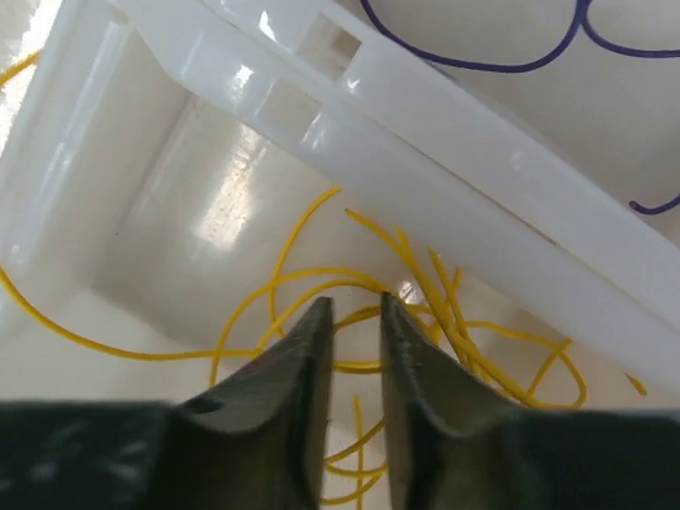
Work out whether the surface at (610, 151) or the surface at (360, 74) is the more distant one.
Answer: The surface at (610, 151).
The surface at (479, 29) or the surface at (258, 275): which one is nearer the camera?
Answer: The surface at (479, 29).
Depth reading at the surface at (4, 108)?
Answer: About 15.3 centimeters.
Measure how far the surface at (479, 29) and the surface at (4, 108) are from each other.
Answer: About 14.0 centimeters.
